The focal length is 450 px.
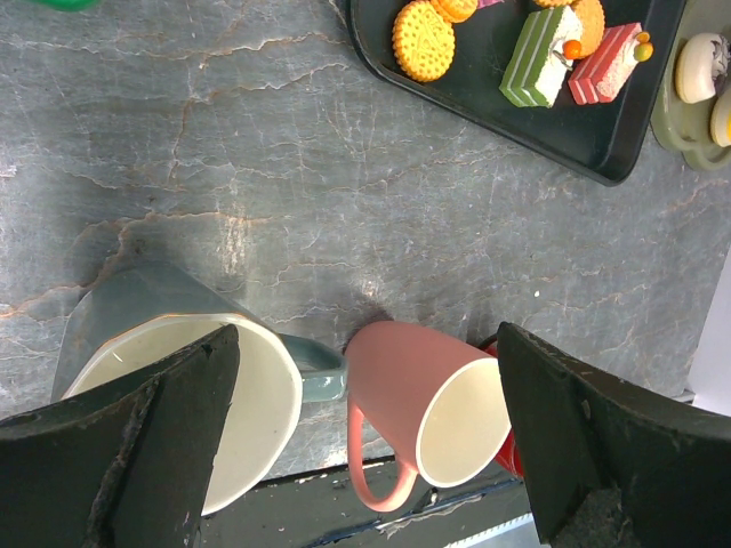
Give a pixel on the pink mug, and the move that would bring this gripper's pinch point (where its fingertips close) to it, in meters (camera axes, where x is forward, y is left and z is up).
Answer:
(428, 394), offset (0.093, -0.033, -0.045)

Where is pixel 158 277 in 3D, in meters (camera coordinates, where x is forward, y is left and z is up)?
(0.216, 0.104, -0.001)

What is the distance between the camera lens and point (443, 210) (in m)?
0.348

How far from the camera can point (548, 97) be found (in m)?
0.332

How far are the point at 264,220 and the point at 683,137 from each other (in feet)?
1.638

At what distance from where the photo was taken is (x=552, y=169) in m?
0.408

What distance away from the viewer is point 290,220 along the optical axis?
280mm

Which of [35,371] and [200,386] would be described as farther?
[35,371]

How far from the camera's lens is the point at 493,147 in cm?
36.1

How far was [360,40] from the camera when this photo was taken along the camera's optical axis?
0.255m

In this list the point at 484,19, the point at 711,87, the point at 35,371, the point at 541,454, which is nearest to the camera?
the point at 541,454

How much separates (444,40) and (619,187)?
0.292 m

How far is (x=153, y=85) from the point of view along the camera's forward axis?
222mm

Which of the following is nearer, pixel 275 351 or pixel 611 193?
pixel 275 351

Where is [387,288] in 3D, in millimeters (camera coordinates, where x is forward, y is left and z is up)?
(335, -12, -10)

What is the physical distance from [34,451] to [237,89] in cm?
22.4

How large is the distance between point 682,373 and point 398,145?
675 millimetres

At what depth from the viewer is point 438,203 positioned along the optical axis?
1.123 feet
